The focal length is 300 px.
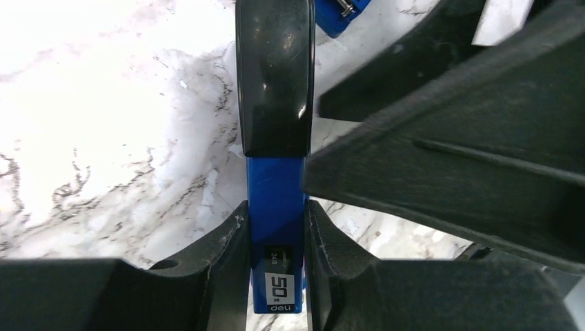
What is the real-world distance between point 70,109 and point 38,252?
69 millimetres

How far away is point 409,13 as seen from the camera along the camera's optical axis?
0.20 meters

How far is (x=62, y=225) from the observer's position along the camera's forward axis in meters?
0.14

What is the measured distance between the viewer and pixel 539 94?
71 millimetres

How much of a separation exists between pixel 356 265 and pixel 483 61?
0.190 feet

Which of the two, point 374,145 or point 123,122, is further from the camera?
point 123,122

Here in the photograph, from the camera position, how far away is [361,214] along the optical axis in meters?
0.21

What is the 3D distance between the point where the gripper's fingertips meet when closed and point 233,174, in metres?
0.04

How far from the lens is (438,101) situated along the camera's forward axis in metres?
0.07

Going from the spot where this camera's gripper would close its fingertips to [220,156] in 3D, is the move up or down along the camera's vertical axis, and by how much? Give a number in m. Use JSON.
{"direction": "up", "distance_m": 0.026}

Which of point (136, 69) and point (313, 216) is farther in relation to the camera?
point (136, 69)

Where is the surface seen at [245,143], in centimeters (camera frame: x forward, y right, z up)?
(11.2, -1.8, 0.9)

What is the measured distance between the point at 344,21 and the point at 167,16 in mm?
93

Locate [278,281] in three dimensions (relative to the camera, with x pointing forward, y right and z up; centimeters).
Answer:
(13.5, -0.8, -5.1)

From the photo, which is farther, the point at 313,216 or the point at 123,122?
the point at 123,122

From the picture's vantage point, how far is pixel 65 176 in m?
0.14

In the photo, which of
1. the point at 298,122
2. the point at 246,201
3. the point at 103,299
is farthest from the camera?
the point at 246,201

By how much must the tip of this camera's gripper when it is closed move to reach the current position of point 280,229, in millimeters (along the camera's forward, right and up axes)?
(-23, 1, -7)

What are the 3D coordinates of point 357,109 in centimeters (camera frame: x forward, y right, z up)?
(17.4, 3.6, 3.4)

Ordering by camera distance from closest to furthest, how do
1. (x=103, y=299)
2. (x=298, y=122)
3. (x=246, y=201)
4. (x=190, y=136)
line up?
(x=103, y=299) → (x=298, y=122) → (x=246, y=201) → (x=190, y=136)

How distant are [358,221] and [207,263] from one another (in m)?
0.15

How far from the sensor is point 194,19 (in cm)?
15.2

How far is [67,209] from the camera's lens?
0.14 meters

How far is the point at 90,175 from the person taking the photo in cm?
14.4

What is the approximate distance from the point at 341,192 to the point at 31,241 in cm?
14.8

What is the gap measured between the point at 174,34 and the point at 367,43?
116mm

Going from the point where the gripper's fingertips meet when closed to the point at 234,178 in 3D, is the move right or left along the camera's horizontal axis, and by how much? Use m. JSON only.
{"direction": "left", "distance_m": 0.027}
